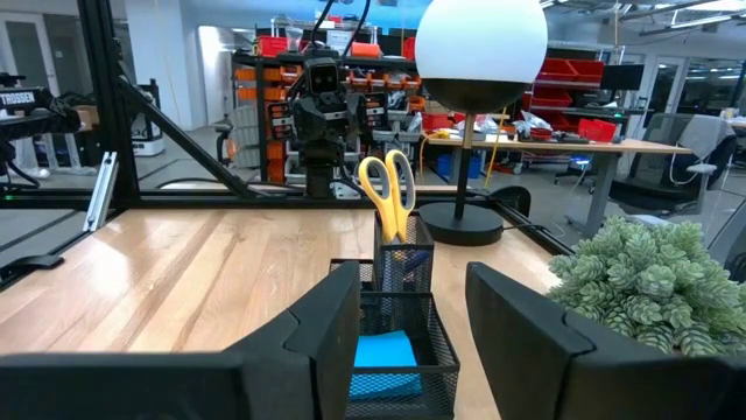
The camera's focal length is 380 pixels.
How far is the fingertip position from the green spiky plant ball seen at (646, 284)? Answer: I'd put it at 23.6 centimetres.
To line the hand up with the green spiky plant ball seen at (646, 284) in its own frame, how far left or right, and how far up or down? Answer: The in-plane displacement from the gripper axis to the green spiky plant ball seen at (646, 284) amounts to 17.9 centimetres right and 8.2 centimetres down.
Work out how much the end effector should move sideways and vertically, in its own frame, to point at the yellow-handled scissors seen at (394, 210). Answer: It's 1.0 centimetres right and 8.0 centimetres down in the gripper's frame.
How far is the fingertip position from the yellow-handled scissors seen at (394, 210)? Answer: I'd put it at 28.5 centimetres.
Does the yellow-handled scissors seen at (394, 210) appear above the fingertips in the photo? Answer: Yes.
